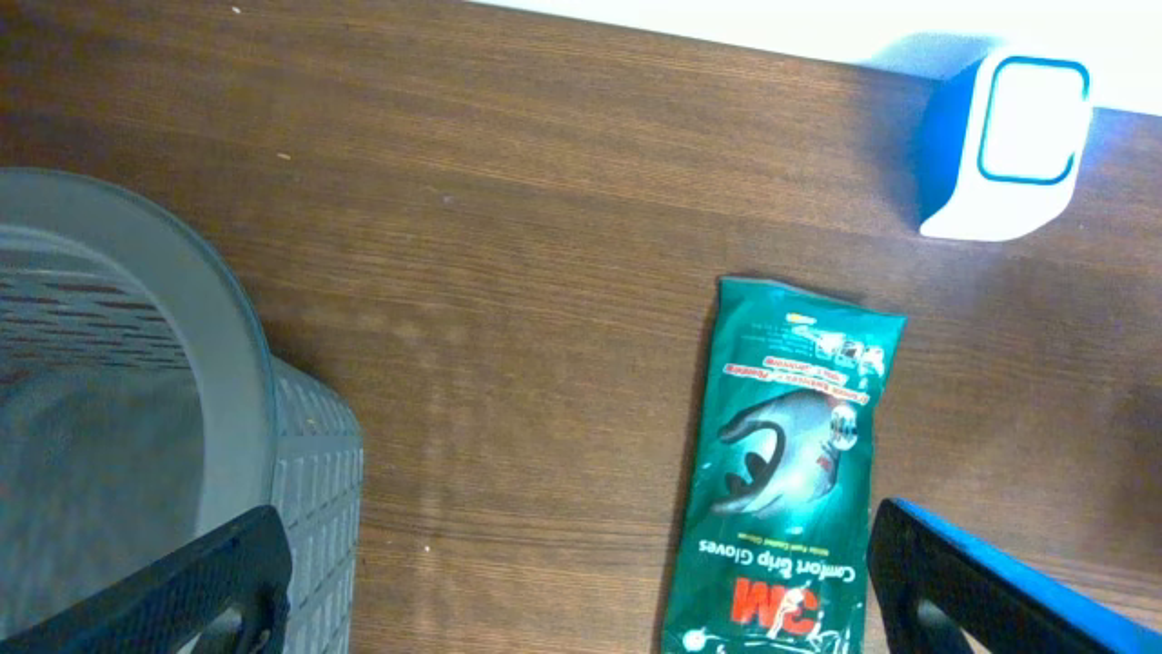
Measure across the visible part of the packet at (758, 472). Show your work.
Actual span ~ 12.7 cm
Endpoints: (693, 464), (868, 488)
Span in the image = sqrt((868 - 693)**2 + (488 - 464)**2) = 177 px
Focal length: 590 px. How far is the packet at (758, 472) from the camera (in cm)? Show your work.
Distance = focal length * actual span / span in the image = 590 * 12.7 / 177 = 42.3 cm
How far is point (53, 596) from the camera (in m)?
0.372
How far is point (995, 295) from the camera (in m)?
0.477
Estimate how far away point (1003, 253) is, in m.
0.483
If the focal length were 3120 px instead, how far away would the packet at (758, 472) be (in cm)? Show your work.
Distance = focal length * actual span / span in the image = 3120 * 12.7 / 177 = 223.9 cm
